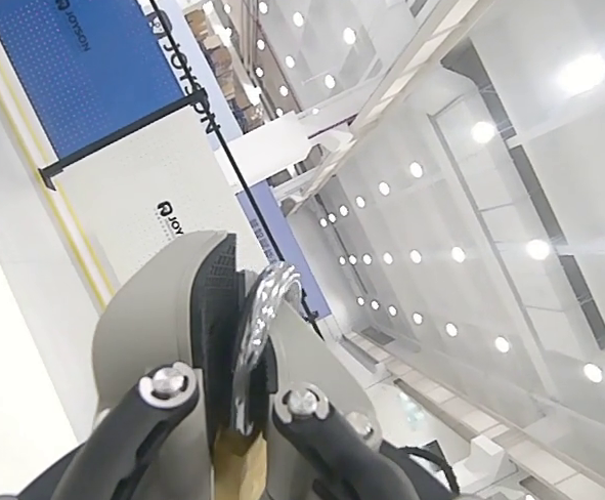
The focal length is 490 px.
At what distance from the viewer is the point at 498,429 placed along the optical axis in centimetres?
650.2

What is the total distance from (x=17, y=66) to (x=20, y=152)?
1.986ft

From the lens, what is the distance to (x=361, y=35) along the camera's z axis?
6346 mm

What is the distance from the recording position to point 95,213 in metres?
3.098

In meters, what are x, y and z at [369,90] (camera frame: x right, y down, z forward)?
(0.820, -1.982, 6.360)

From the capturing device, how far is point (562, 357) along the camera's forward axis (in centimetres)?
572.1

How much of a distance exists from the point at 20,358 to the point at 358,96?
6271 millimetres

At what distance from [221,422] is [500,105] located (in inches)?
221.13

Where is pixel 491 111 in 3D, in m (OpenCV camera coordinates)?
(1.909, -1.399, 5.252)

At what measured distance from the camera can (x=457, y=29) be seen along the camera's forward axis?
16.797 feet

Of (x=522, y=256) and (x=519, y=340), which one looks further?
(x=519, y=340)

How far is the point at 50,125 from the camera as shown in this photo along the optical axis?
306.3 centimetres

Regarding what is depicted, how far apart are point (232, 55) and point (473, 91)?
11.223ft

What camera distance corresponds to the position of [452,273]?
22.698 feet

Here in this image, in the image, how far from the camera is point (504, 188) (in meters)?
5.458

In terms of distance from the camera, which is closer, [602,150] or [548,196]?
[602,150]

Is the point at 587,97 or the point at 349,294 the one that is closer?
the point at 587,97

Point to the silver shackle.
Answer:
(250, 357)
